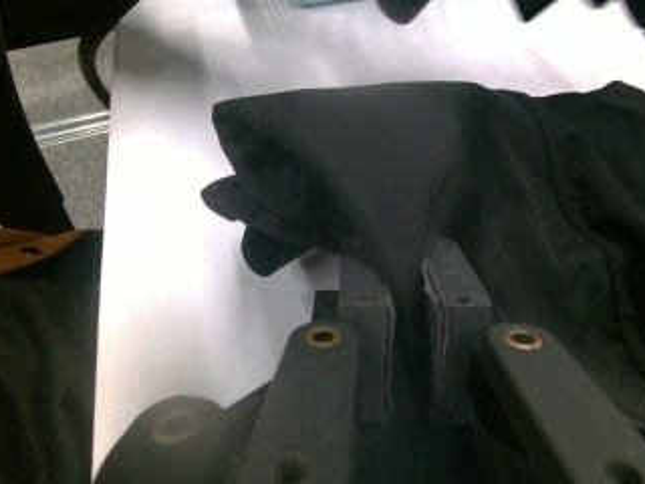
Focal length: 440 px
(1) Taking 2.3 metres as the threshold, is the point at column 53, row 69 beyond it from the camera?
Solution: No
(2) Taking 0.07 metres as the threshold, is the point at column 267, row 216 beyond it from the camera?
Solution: Yes
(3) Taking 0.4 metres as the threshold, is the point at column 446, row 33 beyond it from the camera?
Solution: No
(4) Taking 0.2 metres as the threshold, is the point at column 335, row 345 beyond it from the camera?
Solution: No
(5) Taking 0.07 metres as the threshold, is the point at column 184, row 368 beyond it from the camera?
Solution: Yes
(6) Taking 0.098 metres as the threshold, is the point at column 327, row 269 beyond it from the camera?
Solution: Yes
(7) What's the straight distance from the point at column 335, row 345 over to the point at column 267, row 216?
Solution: About 0.066 metres
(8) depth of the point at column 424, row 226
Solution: About 0.104 metres
